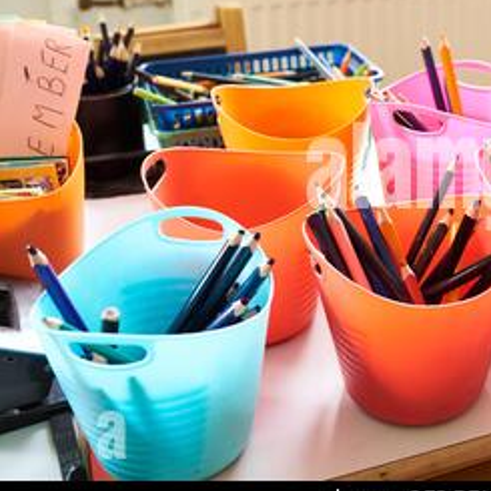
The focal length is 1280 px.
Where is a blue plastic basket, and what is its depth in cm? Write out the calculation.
Position in the image: (171, 369)
Opposite edges: (141, 219), (175, 477)
Span in pixels = √((175 - 141)² + (477 - 219)²) = 260 px
Physical span ≈ 16.9 cm
Depth = focal length · physical span / span in pixels = 1280 · 16.9 / 260 = 83.2 cm
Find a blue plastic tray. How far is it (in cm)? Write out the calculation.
Position in the image: (237, 67)
Opposite edges: (145, 103), (359, 51)
Span in pixels = √((359 - 145)² + (103 - 51)²) = 220 px
Physical span ≈ 21.6 cm
Depth = focal length · physical span / span in pixels = 1280 · 21.6 / 220 = 125.7 cm
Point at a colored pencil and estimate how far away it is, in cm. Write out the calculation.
Position in the image: (431, 211)
Opposite edges: (409, 263), (457, 155)
Span in pixels = √((457 - 409)² + (263 - 155)²) = 118 px
Physical span ≈ 8.6 cm
Depth = focal length · physical span / span in pixels = 1280 · 8.6 / 118 = 93.3 cm
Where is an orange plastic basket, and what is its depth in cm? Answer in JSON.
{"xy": [419, 335], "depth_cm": 84.6}
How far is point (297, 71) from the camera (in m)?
1.287
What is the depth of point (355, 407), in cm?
91.1
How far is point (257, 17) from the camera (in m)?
1.677
